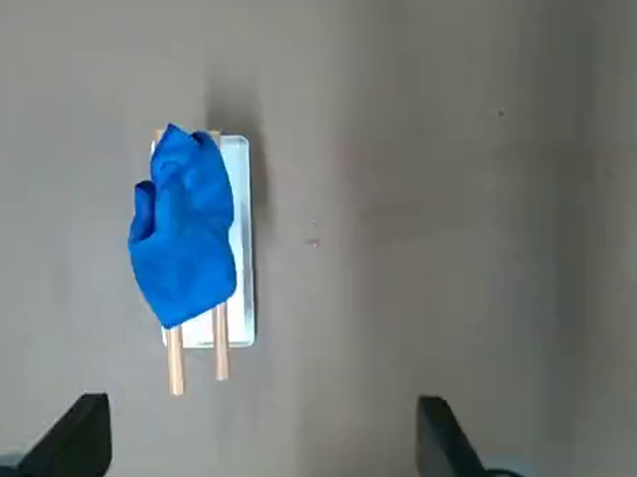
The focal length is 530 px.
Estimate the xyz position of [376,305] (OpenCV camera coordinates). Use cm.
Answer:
(6.7, 7.8, 62.0)

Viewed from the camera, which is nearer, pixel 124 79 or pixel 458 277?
pixel 124 79

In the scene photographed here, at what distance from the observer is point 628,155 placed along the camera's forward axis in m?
0.616

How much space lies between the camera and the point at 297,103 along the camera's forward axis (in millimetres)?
583

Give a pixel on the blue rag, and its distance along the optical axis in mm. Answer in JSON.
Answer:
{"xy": [186, 244], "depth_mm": 422}

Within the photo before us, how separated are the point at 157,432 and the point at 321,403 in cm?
20.0

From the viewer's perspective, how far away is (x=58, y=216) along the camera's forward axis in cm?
58.1

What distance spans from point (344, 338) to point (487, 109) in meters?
0.308

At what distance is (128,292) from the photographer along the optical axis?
59.8 cm

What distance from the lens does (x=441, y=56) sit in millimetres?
587

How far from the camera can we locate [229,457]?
633mm

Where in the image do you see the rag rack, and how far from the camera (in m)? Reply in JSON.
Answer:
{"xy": [221, 342], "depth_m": 0.556}

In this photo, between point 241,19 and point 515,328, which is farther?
point 515,328

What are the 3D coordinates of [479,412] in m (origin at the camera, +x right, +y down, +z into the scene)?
(0.194, 0.211, 0.645)

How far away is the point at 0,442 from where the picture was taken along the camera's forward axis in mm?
611

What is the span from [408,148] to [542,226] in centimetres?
18.3

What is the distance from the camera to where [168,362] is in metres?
0.554

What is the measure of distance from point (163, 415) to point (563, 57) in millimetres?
619

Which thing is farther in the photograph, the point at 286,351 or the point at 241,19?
the point at 286,351
